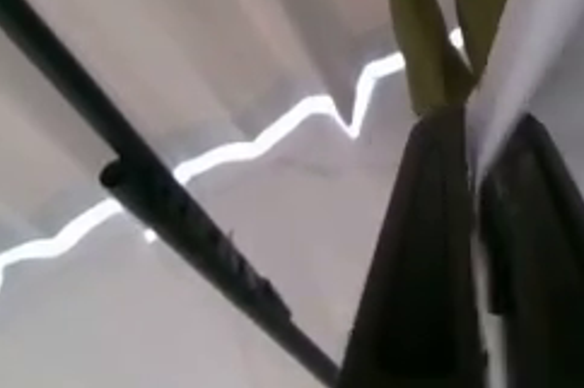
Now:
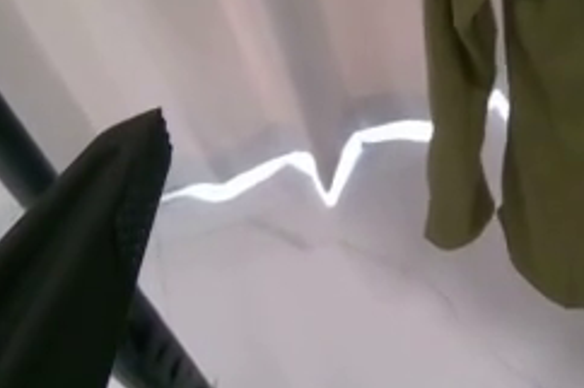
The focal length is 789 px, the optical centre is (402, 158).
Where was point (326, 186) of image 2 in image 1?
[348, 121]
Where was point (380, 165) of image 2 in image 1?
[392, 91]
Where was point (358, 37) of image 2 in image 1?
out of view
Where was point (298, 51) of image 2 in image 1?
out of view
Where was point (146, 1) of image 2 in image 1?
out of view
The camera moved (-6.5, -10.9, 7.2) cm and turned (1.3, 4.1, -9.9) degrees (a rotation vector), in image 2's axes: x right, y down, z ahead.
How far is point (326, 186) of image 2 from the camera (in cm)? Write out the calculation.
Match in image 1: (348, 121)
Lens distortion: small
With the camera's turn undone = (348, 121) rotated by (-1.3, -4.1, 9.9) degrees = (297, 125)
Parallax in y = 125 − 186 = -61 px
Pixels from centre = 125 − 158 = -33 px
Depth = (focal length × move down − pixels from centre × move ahead) ÷ parallax = (789 × (-10.9) − (-33) × 7.2) ÷ (-61) = (-8600.1 − (-237.6)) ÷ (-61) = -8362.5 ÷ (-61) = 137.1 cm
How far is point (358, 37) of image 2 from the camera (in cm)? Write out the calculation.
Match in image 1: out of view, so can't triangulate
Depth by eye ≈ 124.5 cm
